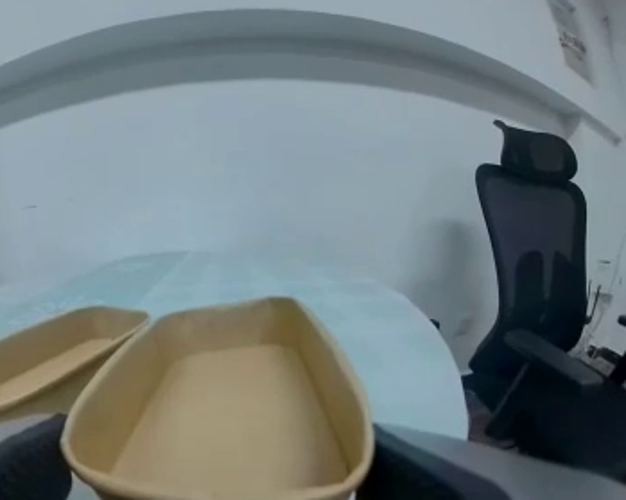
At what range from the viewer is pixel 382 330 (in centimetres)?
32.2

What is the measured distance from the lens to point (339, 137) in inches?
38.79

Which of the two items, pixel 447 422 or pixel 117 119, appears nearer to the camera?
pixel 447 422

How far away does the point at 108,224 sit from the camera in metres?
0.76

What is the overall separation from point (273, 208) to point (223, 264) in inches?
13.73

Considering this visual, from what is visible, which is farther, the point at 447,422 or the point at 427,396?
the point at 427,396

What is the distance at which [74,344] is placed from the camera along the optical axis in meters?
0.19

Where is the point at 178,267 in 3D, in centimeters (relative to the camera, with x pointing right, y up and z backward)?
(-33.0, -4.0, -61.7)

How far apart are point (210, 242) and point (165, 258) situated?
0.606 feet

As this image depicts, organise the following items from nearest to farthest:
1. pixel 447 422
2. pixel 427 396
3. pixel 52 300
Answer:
pixel 447 422, pixel 427 396, pixel 52 300

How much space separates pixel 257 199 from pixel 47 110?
2.777 feet

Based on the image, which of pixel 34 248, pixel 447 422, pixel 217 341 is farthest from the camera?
pixel 34 248

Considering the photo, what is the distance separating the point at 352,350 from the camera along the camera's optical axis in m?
0.27

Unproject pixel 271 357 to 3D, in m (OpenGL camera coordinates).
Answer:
(-0.021, -0.062, -0.150)

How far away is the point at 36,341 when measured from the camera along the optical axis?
0.16 meters

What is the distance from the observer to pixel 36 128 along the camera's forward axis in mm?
611

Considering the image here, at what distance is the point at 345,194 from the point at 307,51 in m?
0.53

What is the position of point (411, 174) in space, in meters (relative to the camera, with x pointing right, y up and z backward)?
(0.387, 0.289, -1.099)

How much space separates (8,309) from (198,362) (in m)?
0.50

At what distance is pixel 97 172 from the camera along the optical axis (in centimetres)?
72.1

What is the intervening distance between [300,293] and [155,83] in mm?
859

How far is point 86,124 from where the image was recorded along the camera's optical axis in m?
0.68
